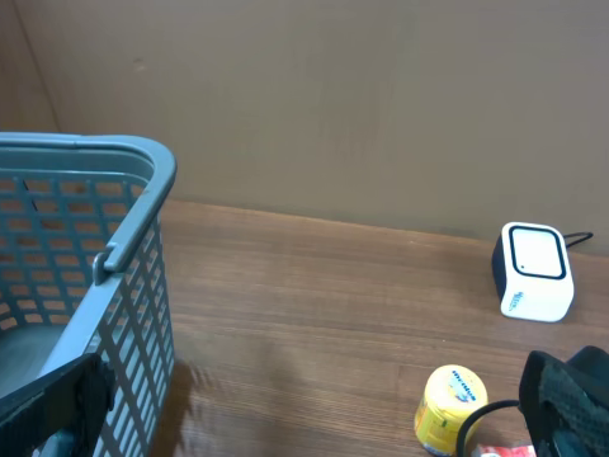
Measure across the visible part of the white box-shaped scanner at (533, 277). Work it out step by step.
True size ≈ 13.8 cm
Edge pixels: (533, 224), (533, 319)
Size in pixels = 319 - 224 = 95 px
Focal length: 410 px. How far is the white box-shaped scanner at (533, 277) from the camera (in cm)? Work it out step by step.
Depth = focal length * true size / size in pixels = 410 * 13.8 / 95 = 59.6 cm
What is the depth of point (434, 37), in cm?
55.1
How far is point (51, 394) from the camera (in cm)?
7.6
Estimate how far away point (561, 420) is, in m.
0.080
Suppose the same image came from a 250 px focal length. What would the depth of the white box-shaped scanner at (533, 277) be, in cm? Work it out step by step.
Depth = focal length * true size / size in pixels = 250 * 13.8 / 95 = 36.3 cm
